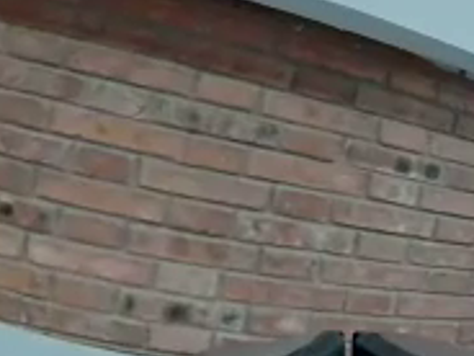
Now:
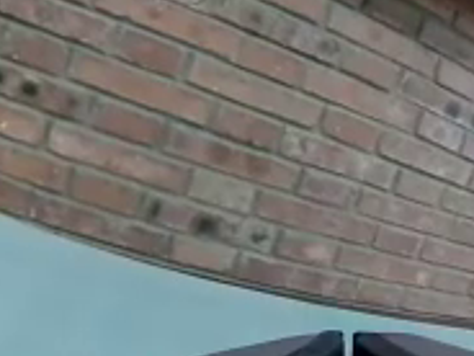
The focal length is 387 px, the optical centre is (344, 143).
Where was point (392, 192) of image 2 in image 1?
[355, 256]
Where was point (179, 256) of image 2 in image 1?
[157, 344]
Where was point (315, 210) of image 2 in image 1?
[279, 285]
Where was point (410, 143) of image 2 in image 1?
[364, 206]
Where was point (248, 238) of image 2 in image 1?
[219, 320]
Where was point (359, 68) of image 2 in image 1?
[299, 145]
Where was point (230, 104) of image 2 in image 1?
[182, 199]
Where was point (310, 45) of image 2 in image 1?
[248, 132]
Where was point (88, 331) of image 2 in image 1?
out of view
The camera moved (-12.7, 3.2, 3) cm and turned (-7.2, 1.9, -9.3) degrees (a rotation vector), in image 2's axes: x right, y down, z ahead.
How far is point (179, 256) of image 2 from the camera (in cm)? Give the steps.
Match in image 1: (157, 344)
Lens distortion: too large to triangulate
Depth by eye ~ 61.2 cm
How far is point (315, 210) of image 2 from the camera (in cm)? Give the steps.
Match in image 1: (279, 285)
Lens distortion: too large to triangulate
Depth by eye ~ 69.0 cm
